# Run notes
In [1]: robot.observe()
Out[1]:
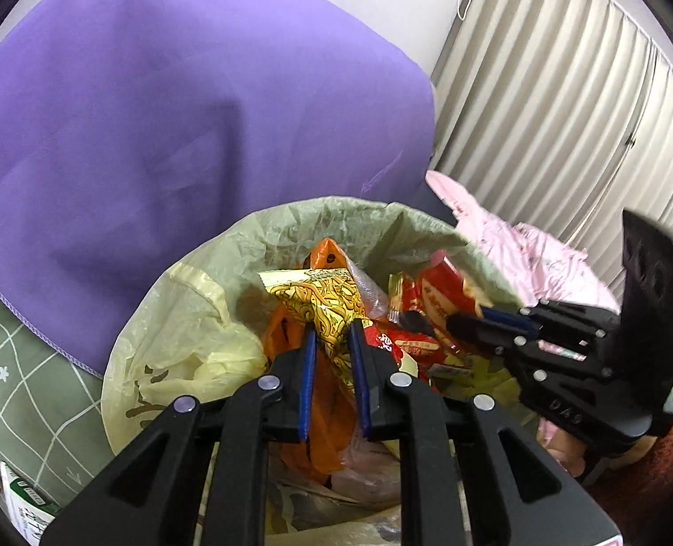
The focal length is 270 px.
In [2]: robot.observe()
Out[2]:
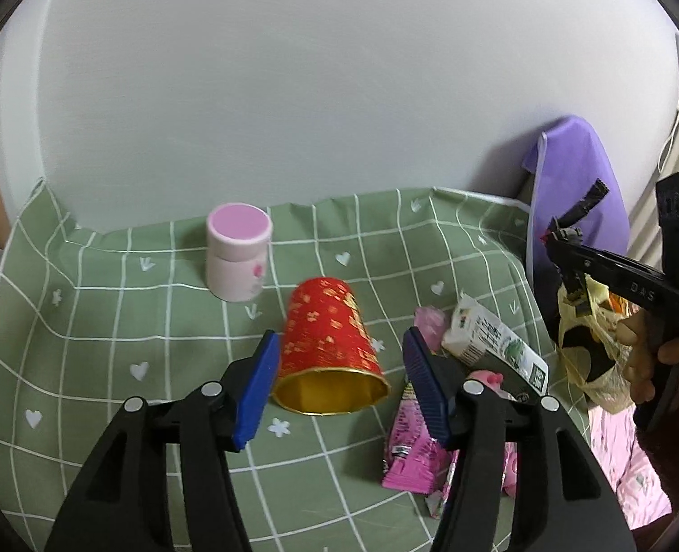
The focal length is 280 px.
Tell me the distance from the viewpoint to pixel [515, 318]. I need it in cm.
26.9 centimetres

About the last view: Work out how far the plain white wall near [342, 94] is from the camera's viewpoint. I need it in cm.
19.0 centimetres

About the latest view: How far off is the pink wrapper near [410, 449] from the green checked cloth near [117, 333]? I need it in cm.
20.8 centimetres

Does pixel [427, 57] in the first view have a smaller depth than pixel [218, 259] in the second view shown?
no

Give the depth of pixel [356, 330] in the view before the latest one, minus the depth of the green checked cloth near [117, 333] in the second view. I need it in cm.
-3.9 centimetres

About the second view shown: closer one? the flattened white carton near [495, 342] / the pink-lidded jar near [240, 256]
the pink-lidded jar

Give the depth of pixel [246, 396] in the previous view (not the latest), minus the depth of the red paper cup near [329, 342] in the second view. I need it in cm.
-6.4 centimetres

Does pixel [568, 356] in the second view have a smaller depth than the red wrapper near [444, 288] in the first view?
no

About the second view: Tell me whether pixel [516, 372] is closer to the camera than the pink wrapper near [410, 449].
no

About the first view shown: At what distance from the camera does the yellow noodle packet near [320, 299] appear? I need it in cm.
11.5 centimetres

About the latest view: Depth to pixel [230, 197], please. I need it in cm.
22.5 centimetres

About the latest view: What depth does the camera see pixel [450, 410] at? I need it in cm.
6.9 centimetres

